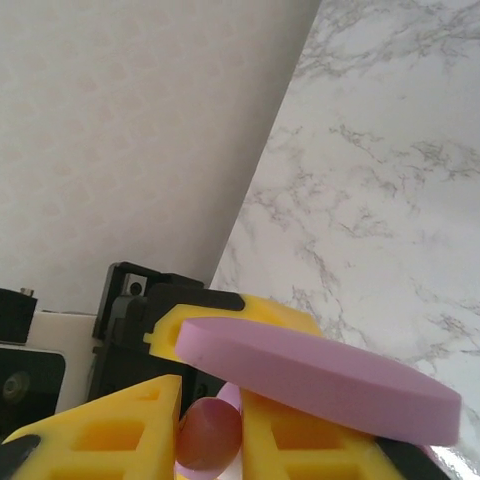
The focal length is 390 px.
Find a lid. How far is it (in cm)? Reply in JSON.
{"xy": [318, 375], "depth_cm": 6.6}
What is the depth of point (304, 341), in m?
0.083
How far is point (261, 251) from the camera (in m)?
0.628
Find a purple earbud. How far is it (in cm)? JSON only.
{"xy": [207, 436], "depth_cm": 8.4}
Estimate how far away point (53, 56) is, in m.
0.553
